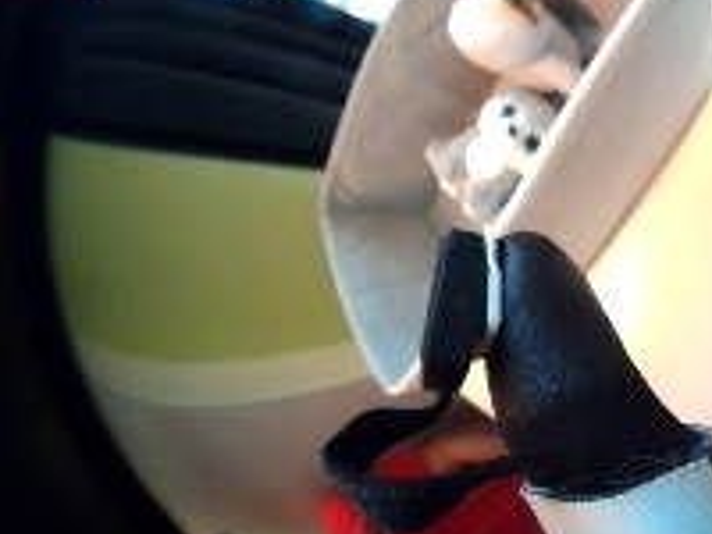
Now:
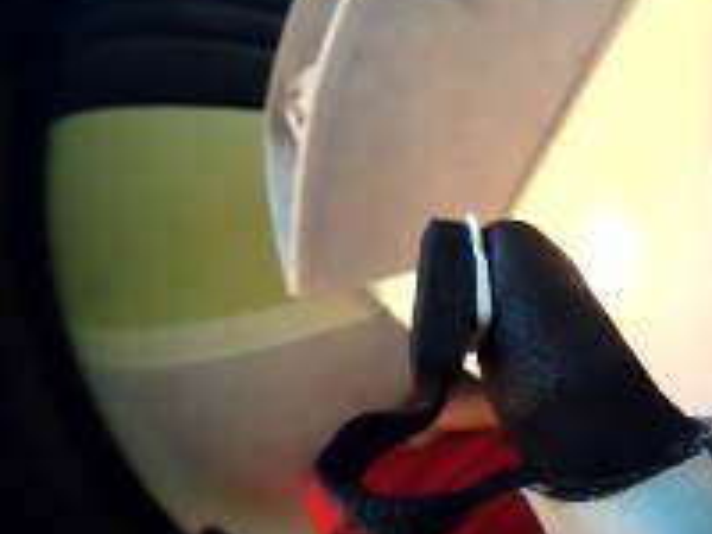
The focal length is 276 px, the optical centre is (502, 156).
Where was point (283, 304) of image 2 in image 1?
[319, 356]
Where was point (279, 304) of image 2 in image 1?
[315, 355]
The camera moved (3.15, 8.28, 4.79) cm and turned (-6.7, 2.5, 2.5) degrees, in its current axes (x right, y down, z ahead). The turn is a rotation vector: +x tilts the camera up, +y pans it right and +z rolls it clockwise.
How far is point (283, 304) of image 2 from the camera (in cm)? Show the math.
Match in image 1: (319, 356)
Lens distortion: too large to triangulate
Estimated depth ≈ 33.1 cm
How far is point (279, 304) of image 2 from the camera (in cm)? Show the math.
Match in image 1: (315, 355)
Lens distortion: too large to triangulate
Estimated depth ≈ 32.9 cm
